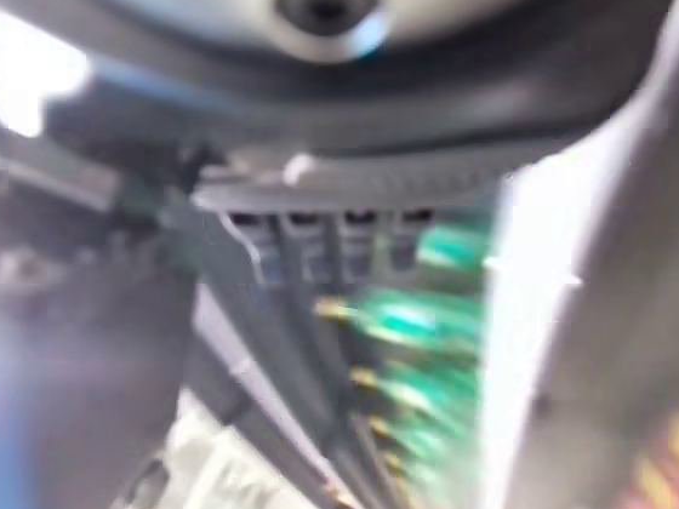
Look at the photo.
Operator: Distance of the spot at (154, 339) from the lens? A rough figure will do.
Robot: About 8cm
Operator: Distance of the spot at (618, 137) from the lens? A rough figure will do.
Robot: About 19cm
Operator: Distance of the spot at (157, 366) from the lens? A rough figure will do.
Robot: About 8cm
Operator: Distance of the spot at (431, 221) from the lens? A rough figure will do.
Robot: About 10cm
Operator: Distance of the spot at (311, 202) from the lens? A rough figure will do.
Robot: About 7cm
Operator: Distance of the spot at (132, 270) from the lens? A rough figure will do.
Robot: About 7cm
